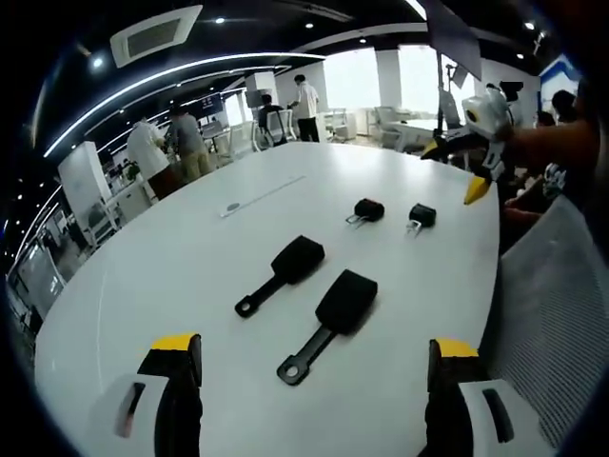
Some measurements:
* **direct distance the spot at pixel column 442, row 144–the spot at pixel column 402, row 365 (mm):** 366
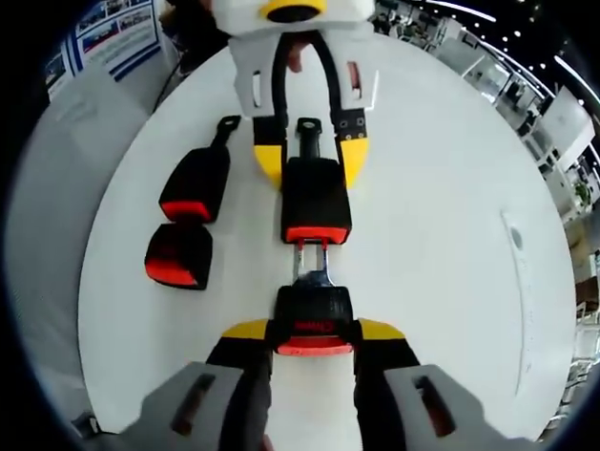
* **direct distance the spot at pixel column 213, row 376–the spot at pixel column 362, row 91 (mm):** 172
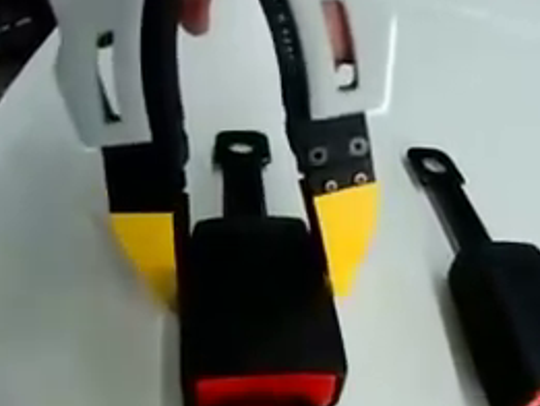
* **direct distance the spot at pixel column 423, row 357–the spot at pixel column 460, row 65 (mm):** 309
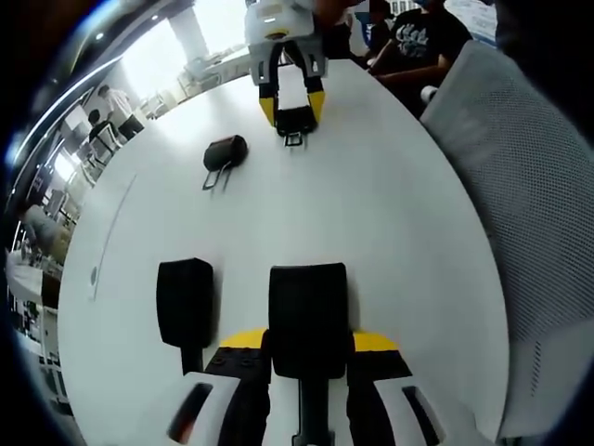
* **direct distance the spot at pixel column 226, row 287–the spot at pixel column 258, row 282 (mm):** 32
